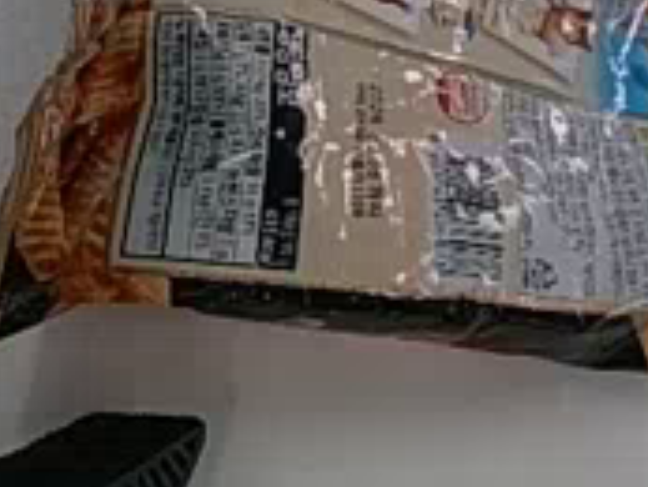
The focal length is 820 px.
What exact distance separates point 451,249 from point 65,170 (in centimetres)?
8.5

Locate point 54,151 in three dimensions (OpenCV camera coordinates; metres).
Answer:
(-0.056, -0.020, 0.188)

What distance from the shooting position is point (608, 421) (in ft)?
0.718

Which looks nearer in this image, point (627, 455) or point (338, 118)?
point (338, 118)

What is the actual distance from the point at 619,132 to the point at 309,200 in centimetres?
9.8

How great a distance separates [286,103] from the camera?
187 mm

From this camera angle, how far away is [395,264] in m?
0.184

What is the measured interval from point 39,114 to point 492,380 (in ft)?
0.421

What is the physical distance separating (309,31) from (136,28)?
38 mm

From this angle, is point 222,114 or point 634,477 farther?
point 634,477

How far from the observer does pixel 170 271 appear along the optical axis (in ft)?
0.571

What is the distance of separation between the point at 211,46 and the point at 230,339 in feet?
0.234

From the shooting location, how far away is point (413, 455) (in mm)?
206

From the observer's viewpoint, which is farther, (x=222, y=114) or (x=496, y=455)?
(x=496, y=455)

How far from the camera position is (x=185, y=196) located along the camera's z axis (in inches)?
7.04

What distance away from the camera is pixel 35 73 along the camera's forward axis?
0.234 meters

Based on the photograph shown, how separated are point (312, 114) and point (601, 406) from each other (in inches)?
4.50

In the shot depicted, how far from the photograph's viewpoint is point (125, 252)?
176 mm

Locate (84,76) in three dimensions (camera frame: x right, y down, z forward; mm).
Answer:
(-52, -37, 193)

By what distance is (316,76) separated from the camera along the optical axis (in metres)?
0.191

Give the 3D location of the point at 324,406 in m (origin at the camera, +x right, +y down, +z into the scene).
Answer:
(0.001, 0.040, 0.208)
